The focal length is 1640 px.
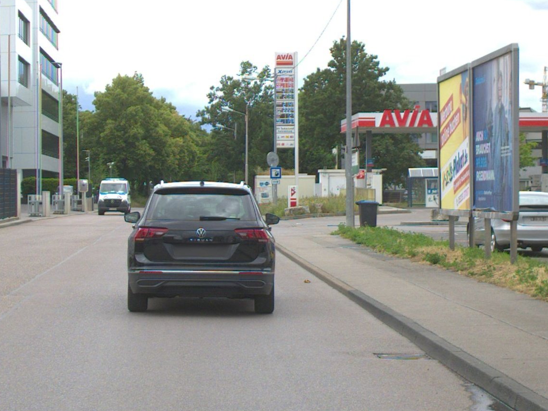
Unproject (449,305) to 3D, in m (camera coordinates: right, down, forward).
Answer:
(2.16, 1.23, 20.39)

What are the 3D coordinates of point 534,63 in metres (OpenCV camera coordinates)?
(4.07, -2.21, 25.86)

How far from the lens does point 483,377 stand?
531 inches

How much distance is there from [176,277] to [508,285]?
6.71m

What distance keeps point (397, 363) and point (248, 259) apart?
14.6 feet

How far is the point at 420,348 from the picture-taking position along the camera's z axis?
16404 millimetres

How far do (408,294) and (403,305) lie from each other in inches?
76.9

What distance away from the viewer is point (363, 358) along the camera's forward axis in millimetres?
15256

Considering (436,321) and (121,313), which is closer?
(436,321)

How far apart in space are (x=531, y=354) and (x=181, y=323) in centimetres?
530

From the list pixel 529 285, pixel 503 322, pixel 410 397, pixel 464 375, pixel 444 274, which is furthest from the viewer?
pixel 444 274

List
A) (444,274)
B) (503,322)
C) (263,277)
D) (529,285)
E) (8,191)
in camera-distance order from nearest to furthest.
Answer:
(503,322) < (263,277) < (529,285) < (444,274) < (8,191)

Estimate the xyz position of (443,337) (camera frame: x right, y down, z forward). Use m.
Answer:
(1.66, 1.29, 16.14)

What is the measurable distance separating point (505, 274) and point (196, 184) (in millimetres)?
7224

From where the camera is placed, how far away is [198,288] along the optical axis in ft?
61.9

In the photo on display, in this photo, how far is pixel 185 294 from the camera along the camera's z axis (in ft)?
62.4

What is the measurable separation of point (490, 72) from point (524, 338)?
14.1 m

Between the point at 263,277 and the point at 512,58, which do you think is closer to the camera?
the point at 263,277

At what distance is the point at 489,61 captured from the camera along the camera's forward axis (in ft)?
95.3

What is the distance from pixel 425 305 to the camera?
20.3 m

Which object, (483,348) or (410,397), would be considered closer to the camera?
(410,397)

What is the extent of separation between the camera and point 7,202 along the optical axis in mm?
62535

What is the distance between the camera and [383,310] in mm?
20767
